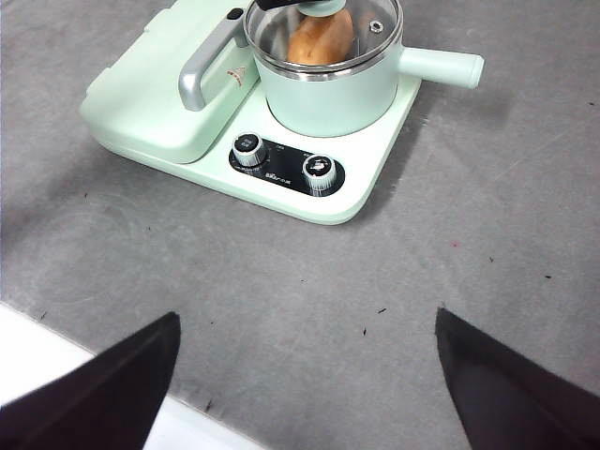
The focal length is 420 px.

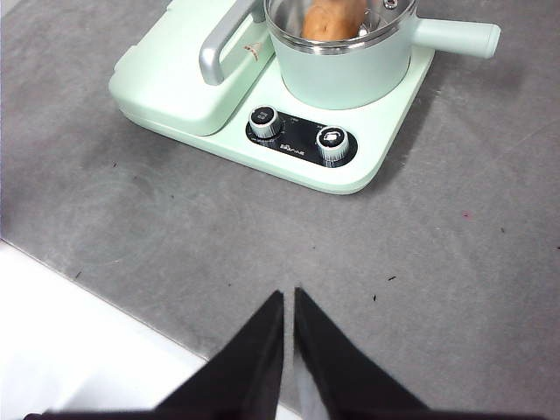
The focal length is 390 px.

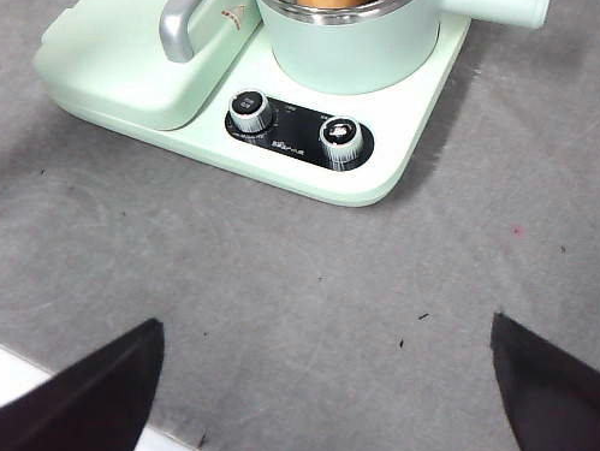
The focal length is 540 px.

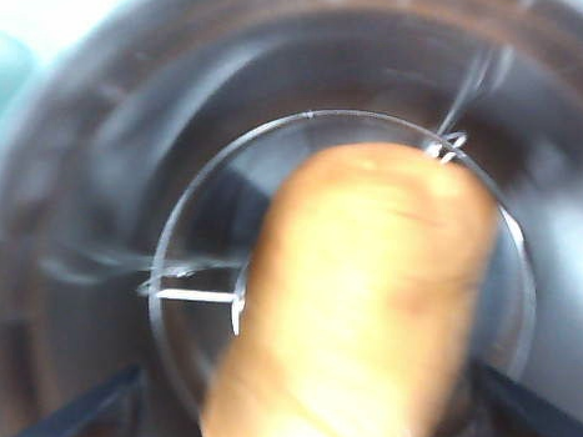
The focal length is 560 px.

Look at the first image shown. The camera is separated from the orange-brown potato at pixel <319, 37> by 43 centimetres.
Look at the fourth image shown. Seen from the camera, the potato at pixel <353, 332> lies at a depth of 12 centimetres.
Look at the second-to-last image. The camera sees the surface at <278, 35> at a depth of 44 centimetres.
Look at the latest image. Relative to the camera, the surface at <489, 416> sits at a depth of 11 centimetres.
